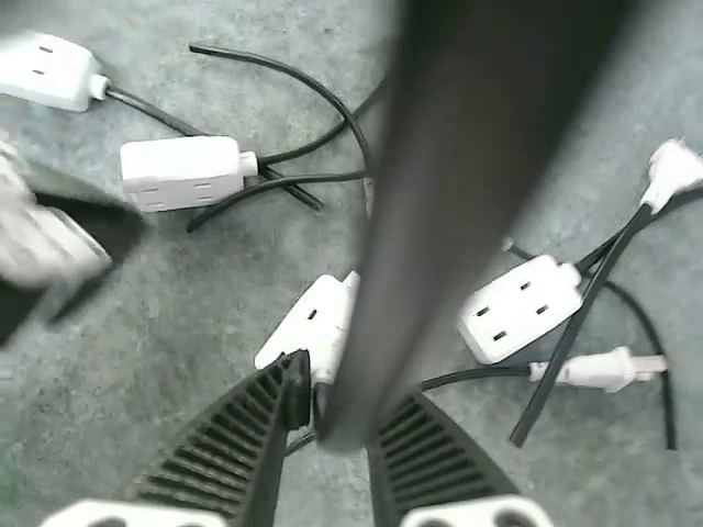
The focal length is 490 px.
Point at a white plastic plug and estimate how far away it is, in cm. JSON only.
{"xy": [525, 302], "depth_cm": 21.8}
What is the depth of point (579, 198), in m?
0.237
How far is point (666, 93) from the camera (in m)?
0.249
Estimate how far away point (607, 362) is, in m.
0.221
